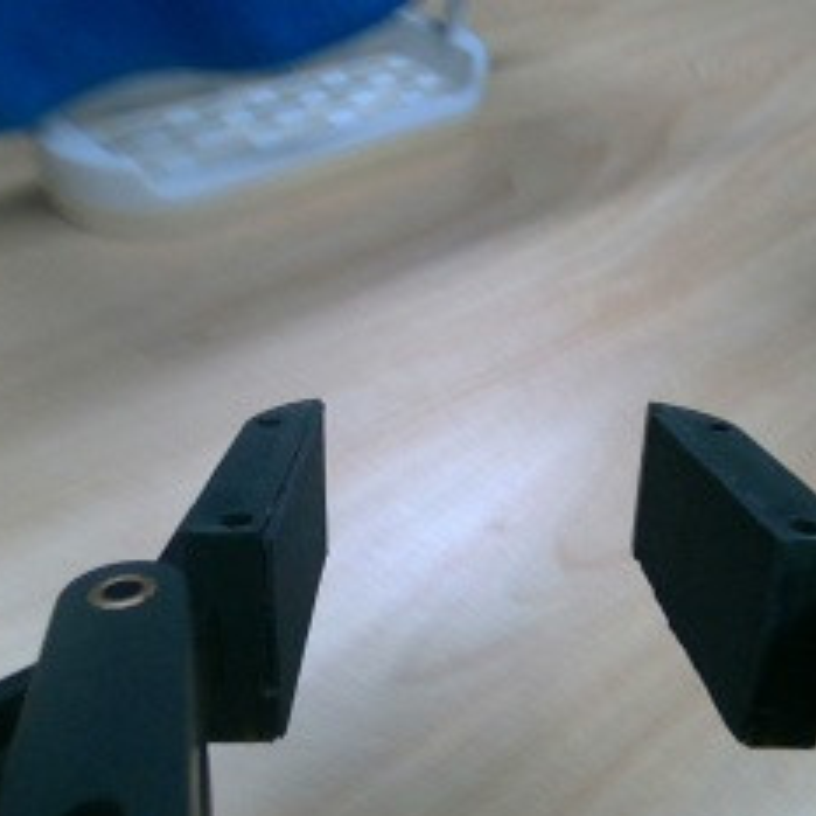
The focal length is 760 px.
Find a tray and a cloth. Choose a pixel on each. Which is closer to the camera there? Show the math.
Tray: pixel (281, 131), depth ≈ 26.0 cm
Cloth: pixel (68, 54), depth ≈ 20.1 cm
Comparison: 20.1 < 26.0
Closer: cloth
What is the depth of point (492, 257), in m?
0.244
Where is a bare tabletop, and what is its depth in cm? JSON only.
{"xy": [803, 264], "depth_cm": 26.1}
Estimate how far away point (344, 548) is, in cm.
16.7
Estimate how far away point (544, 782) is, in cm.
13.9
